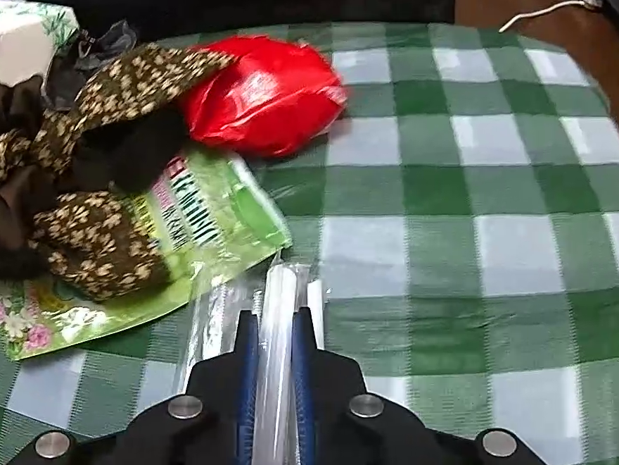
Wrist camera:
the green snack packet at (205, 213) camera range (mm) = 170
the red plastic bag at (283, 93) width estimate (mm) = 60
